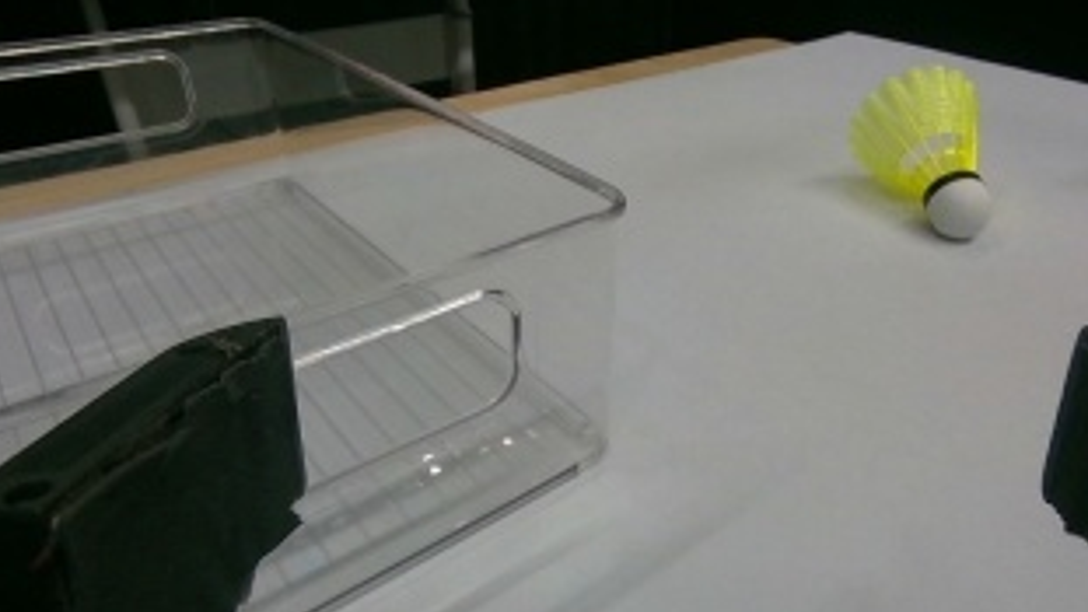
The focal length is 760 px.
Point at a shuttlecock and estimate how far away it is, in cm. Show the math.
Location: (914, 127)
Edge pixels: (864, 162), (978, 149)
Size in pixels = √((978 - 864)² + (162 - 149)²) = 115 px
True size ≈ 5.2 cm
Depth = focal length · true size / size in pixels = 760 · 5.2 / 115 = 34.4 cm
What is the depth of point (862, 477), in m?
0.213
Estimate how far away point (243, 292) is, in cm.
28.6
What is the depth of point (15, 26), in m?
1.267
